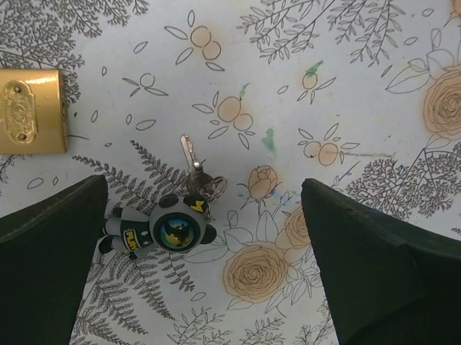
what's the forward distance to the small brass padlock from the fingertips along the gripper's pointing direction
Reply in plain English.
1.9 centimetres ahead.
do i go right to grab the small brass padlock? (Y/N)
N
